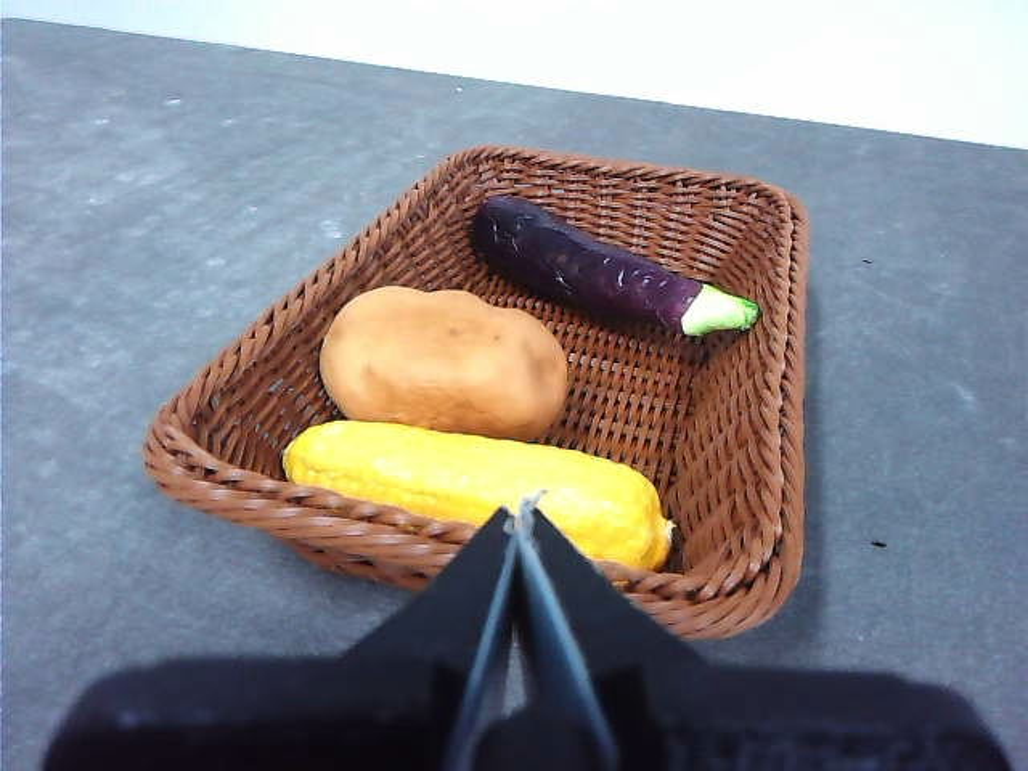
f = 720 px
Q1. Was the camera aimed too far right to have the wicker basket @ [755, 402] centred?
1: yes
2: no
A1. 2

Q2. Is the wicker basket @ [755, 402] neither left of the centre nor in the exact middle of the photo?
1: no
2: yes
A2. 2

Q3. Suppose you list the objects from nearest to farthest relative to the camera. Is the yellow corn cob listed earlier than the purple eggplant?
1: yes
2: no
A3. 1

